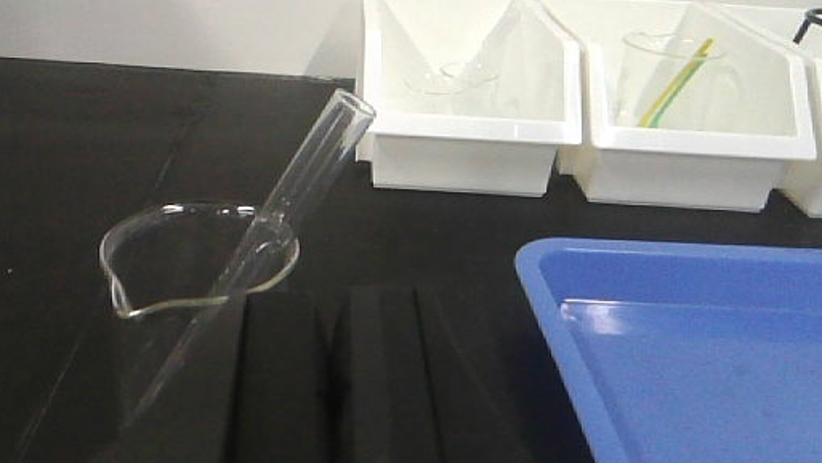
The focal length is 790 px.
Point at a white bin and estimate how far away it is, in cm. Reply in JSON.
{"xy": [470, 72], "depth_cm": 74.7}
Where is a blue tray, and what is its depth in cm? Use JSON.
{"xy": [709, 358], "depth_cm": 41.7}
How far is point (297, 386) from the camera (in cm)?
9.2
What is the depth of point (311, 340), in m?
0.099
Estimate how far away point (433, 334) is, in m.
0.099
